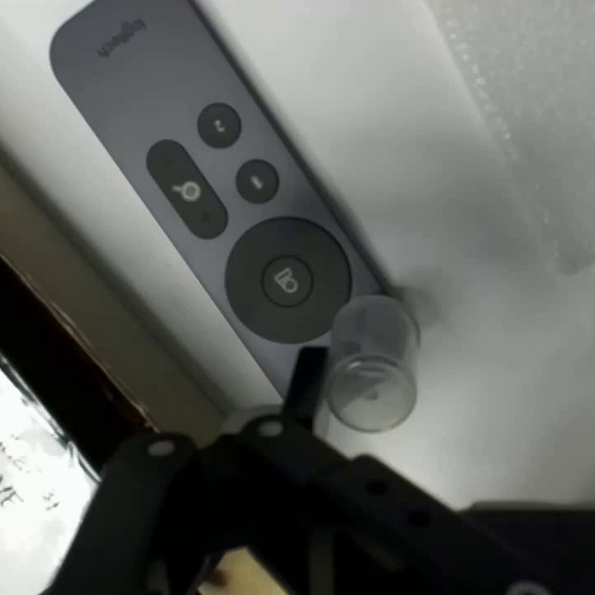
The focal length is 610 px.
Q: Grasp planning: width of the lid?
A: 2.1 centimetres
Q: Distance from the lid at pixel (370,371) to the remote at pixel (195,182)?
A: 8.3 centimetres
